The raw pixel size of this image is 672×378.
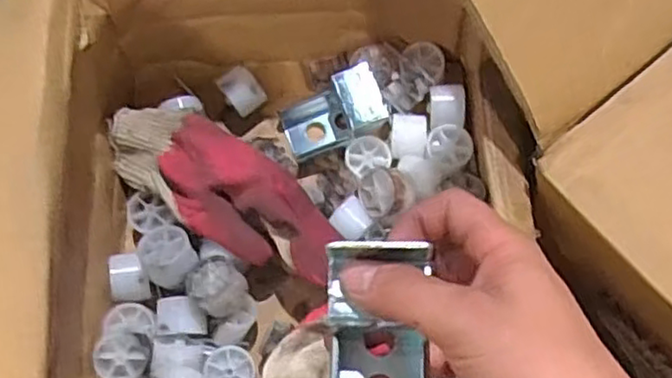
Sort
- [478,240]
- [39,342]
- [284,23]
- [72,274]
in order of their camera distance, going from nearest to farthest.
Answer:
[478,240], [39,342], [72,274], [284,23]

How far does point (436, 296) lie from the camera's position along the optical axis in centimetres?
25.8

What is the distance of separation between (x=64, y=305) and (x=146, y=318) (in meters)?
0.07

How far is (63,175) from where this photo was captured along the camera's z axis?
0.41 m

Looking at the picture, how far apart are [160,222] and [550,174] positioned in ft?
0.90

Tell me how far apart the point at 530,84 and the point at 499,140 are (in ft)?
0.15

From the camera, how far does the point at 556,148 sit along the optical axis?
39.0 centimetres

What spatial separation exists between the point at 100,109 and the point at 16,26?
0.272ft

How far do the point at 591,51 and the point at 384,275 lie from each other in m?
0.21

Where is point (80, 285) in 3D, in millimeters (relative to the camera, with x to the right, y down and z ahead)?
(-166, 63, 435)

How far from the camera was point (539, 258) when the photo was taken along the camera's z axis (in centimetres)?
27.3

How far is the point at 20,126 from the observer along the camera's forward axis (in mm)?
393

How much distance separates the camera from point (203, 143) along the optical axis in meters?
0.47

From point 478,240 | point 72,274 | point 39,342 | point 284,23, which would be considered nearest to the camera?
point 478,240

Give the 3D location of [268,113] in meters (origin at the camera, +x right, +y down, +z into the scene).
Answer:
(-0.056, -0.062, 0.547)

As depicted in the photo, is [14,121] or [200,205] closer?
[14,121]

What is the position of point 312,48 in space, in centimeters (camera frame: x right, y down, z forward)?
(-1.9, -11.3, 53.5)

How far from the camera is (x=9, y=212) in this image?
38.1 centimetres

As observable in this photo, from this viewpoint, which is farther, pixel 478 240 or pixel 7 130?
pixel 7 130

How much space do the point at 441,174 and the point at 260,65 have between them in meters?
0.18

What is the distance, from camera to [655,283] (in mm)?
360

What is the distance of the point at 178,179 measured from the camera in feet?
1.51
